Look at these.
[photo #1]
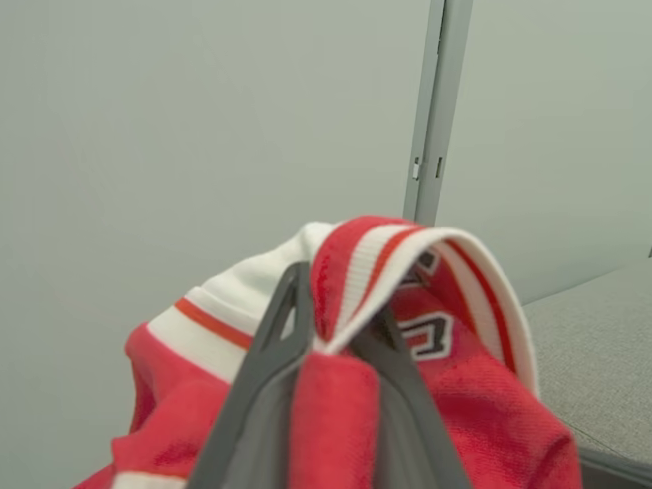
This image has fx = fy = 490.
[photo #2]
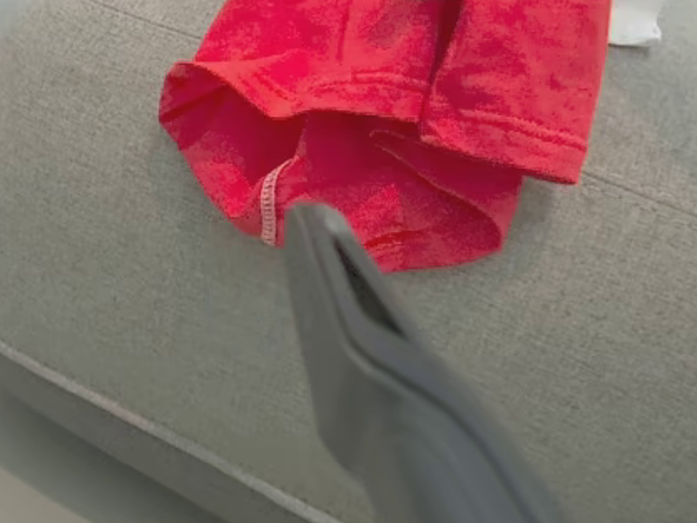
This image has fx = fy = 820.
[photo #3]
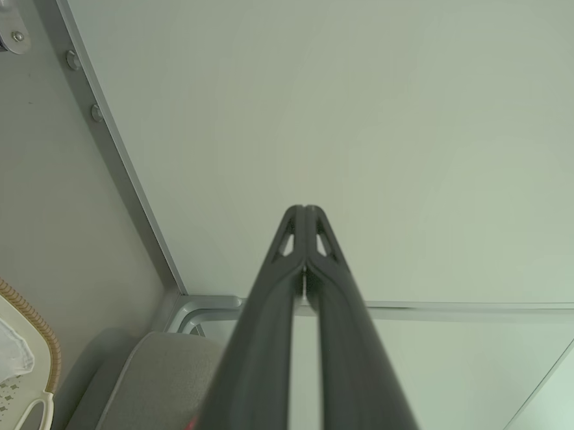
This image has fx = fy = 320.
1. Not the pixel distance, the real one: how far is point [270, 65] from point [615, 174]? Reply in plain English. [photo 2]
Measured in 3D, the distance from point [270, 65] to point [615, 174] is 14.4 cm.
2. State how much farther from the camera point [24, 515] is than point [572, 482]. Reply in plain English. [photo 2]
The difference in camera distance, point [24, 515] minus point [572, 482], is 11.0 cm.
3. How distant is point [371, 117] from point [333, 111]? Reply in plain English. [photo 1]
Point [333, 111] and point [371, 117] are 6.9 cm apart.
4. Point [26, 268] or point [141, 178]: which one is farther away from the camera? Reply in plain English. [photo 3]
Of point [26, 268] and point [141, 178], the more distant from the viewpoint is point [141, 178].
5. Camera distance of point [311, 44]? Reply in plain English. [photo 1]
The image puts point [311, 44] at a depth of 60.5 cm.
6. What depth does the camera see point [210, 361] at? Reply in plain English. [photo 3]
Point [210, 361] appears at a camera distance of 63.3 cm.
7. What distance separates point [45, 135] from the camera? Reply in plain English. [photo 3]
The distance from the camera to point [45, 135] is 56.2 cm.
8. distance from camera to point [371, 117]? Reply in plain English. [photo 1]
Point [371, 117] has a depth from the camera of 70.5 cm.
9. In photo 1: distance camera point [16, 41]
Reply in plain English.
As far as I can tell, point [16, 41] is 42.6 cm from the camera.
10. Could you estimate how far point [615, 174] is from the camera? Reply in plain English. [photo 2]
Seen from the camera, point [615, 174] lies at a depth of 36.9 cm.
